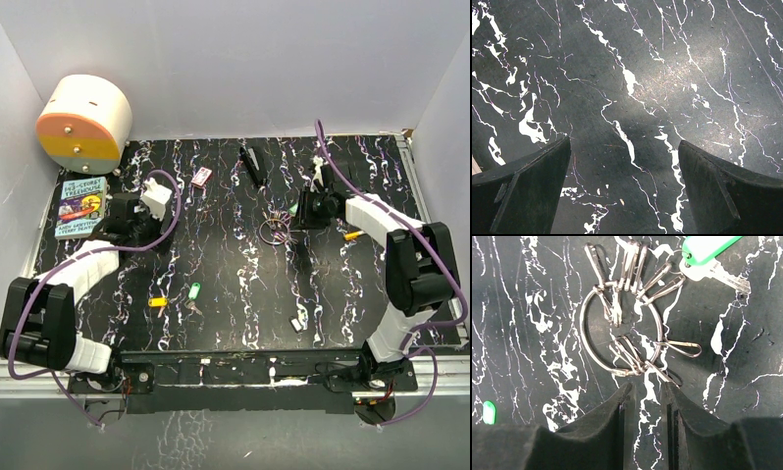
Do I correct left or right to get aligned with the green tag at x=716, y=236? Reply in plain English. -> For alignment with the green tag at x=716, y=236, the direction of travel is right.
What's the z-distance of the green tag at x=716, y=236 from the camera, in inches? No need to be exact. Reply in plain English. -> The green tag at x=716, y=236 is at a depth of 6 inches.
